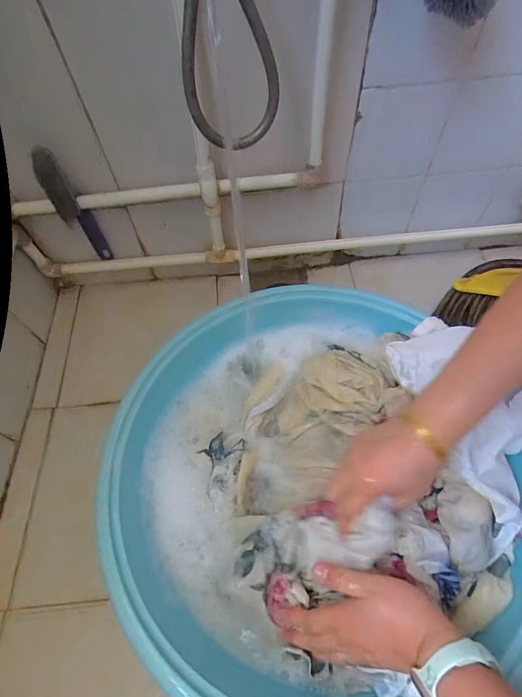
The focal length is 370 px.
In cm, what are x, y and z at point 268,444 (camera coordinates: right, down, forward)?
(1.1, 14.0, 53.5)

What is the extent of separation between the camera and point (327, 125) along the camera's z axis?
2.088ft

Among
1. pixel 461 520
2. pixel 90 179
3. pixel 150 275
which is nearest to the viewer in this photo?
pixel 461 520

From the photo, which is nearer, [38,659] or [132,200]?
[38,659]

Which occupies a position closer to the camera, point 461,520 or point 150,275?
point 461,520

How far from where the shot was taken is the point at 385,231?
0.820 metres

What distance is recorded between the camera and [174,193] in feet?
2.041

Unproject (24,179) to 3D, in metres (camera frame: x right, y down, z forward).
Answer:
(-0.383, -0.273, 0.595)

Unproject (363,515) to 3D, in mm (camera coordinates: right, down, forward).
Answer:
(102, 166, 365)

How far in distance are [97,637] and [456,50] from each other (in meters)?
0.920

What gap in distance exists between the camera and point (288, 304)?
581 mm

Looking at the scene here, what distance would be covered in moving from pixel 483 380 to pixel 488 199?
61.1cm

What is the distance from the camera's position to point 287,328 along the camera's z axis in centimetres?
60.4

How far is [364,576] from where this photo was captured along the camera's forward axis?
0.358 m

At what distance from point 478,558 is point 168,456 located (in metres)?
0.391

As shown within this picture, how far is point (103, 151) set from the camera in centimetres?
56.8

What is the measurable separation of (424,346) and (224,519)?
0.340 metres

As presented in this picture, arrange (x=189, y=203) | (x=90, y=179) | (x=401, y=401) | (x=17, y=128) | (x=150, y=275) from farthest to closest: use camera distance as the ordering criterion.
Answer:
(x=150, y=275) > (x=189, y=203) > (x=90, y=179) > (x=17, y=128) > (x=401, y=401)

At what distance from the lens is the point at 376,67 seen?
521 mm

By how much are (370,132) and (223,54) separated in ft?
0.898

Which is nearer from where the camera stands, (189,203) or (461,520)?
(461,520)

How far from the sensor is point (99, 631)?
1.598 feet

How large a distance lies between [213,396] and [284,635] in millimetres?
312
